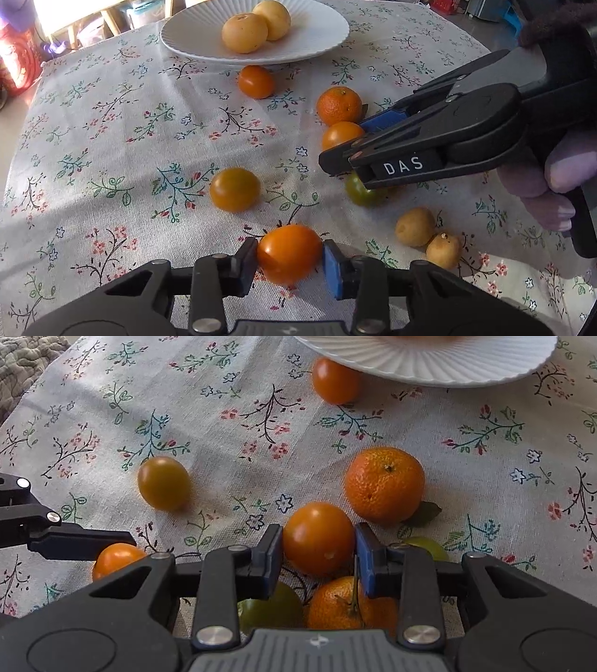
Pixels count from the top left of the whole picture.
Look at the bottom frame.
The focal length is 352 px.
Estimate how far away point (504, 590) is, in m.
0.075
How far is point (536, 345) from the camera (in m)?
0.186
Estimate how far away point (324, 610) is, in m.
0.117
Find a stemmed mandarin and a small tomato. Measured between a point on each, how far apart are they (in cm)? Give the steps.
Stemmed mandarin: at (344, 603), depth ≈ 11.5 cm
Small tomato: at (335, 380), depth ≈ 20.4 cm
Offset in the image plane ≈ 9.5 cm
Depth offset = 20.4 - 11.5 = 8.9 cm
Distance = √(offset in the image plane² + depth offset²) = √(9.5² + 8.9²) = 13.0 cm
